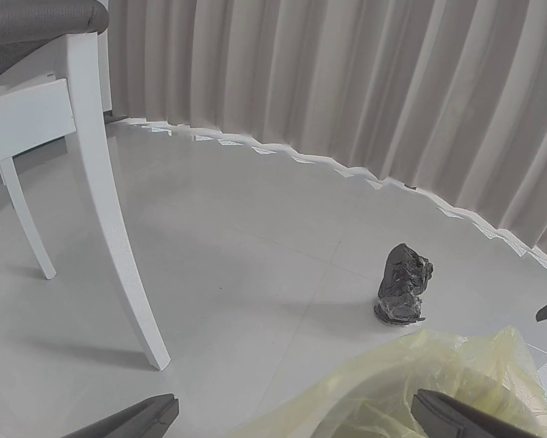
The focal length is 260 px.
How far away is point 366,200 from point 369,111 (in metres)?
0.416

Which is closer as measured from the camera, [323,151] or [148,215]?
[148,215]

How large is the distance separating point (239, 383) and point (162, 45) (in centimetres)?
175.0

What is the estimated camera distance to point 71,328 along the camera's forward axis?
0.379 metres

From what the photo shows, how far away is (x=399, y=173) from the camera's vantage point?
117.5 cm

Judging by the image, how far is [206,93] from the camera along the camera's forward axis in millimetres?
1395

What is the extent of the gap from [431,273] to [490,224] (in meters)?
0.935

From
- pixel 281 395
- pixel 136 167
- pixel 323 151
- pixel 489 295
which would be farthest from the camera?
pixel 323 151

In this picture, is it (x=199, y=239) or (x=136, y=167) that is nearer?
(x=199, y=239)

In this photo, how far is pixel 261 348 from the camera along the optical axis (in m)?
0.405

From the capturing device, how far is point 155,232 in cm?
65.8

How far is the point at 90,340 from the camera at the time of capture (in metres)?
0.368

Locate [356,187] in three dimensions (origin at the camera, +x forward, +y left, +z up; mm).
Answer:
(1088, -354, 142)

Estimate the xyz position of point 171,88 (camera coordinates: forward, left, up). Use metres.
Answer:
(1.433, 0.593, 0.786)

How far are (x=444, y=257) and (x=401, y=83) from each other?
728mm

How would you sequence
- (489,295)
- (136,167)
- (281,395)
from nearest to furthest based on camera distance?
(281,395)
(489,295)
(136,167)

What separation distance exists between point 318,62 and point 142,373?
1243 mm

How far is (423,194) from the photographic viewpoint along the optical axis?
117.2 centimetres

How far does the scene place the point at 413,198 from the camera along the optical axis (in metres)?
1.093

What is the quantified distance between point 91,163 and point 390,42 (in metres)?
1.185

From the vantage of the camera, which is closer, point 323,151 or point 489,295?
point 489,295

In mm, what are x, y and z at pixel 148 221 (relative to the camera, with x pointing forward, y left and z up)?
(698, 352, 2)

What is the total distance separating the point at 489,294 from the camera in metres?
0.600
